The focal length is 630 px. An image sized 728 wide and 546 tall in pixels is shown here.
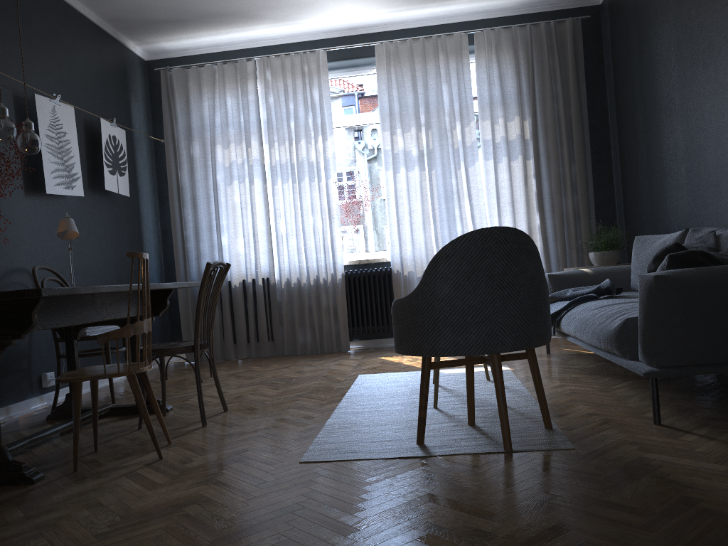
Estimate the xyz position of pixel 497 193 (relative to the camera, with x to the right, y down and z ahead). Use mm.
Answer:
(1183, -793, 5595)

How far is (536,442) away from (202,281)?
5.73 ft

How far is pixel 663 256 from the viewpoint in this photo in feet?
9.23

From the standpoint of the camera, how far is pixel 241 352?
5.90 m

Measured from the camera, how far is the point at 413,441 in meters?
2.51

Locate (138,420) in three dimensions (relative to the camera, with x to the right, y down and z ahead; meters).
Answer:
(-1.22, 0.74, 3.40)

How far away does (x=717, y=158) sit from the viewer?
369 cm

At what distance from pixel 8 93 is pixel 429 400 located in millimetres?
3279

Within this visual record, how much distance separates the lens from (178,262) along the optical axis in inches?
234

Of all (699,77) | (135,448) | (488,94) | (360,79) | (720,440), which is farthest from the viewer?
(360,79)

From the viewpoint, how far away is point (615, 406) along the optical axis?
283 centimetres

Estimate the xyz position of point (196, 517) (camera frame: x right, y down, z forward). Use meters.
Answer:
(-0.50, 0.69, 1.87)

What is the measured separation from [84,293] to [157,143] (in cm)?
407

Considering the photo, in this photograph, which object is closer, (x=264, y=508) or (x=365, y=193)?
(x=264, y=508)

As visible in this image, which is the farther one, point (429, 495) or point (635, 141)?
point (635, 141)

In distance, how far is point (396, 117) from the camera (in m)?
5.72

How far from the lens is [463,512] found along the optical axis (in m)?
1.73

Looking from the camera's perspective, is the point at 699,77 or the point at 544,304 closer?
the point at 544,304

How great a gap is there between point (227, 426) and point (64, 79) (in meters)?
3.15

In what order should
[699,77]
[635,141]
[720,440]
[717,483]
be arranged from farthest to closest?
1. [635,141]
2. [699,77]
3. [720,440]
4. [717,483]

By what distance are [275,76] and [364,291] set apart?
84.3 inches

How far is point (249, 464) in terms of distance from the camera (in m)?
2.38

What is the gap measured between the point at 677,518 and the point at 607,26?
506cm
